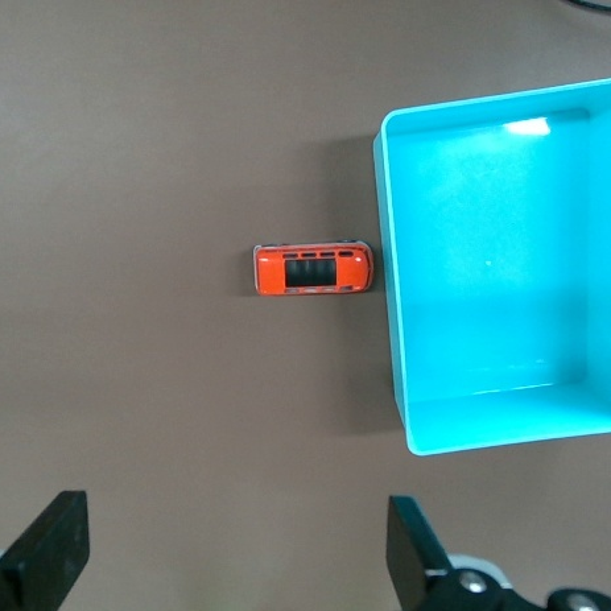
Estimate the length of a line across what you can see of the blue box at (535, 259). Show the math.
Actual span ≈ 31.6 cm
Edges: (521, 93), (550, 436)
Span in the image = √((550 - 521)² + (436 - 93)²) = 344 px
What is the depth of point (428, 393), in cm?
59.1
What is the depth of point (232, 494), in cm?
62.2
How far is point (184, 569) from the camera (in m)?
0.649
